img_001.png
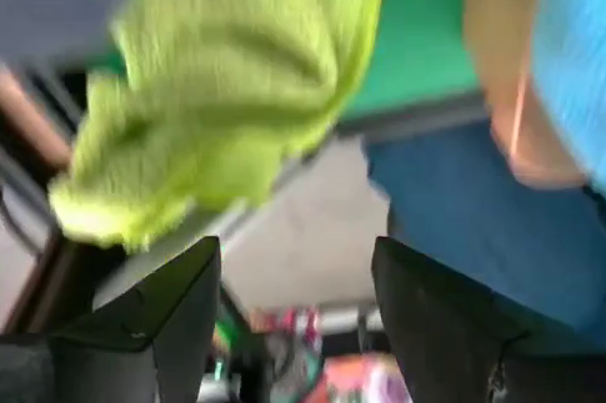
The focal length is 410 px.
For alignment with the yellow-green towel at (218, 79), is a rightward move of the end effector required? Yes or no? No
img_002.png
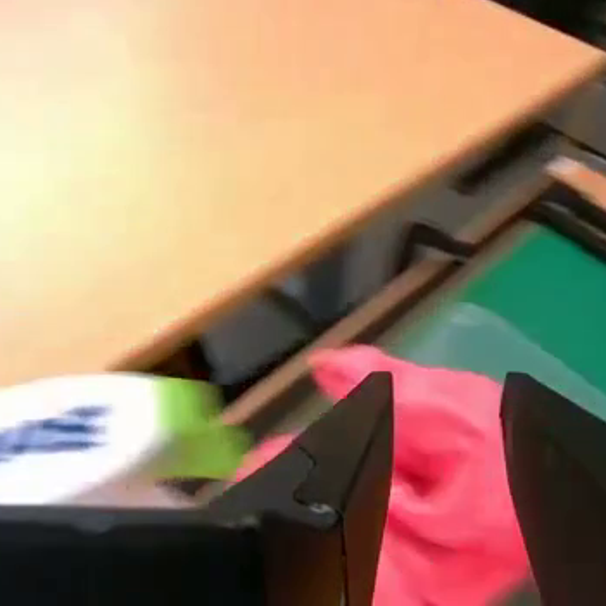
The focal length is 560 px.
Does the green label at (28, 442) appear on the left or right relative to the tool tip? For the green label at (28, 442), it's left.
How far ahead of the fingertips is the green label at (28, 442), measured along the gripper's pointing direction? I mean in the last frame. Around 2.6 cm to go.
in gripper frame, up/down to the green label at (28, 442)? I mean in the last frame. Roughly 2.9 cm down.
